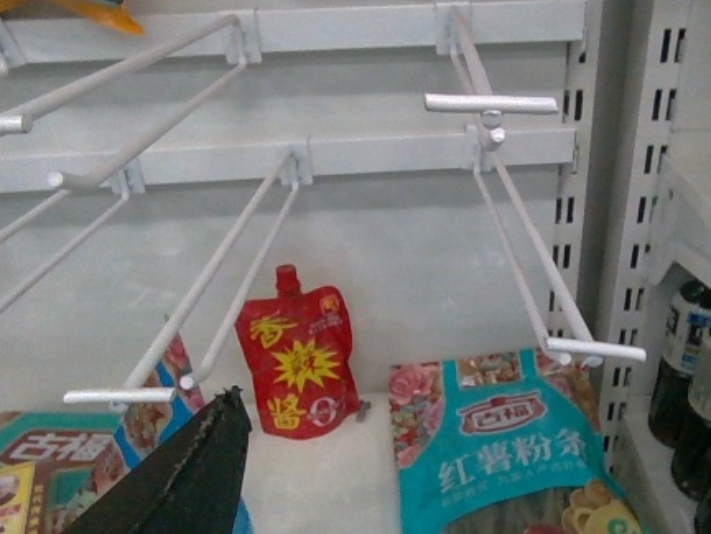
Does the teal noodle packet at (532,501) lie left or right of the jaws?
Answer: Right.
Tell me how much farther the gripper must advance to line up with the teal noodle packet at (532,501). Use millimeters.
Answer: Approximately 262 millimeters.
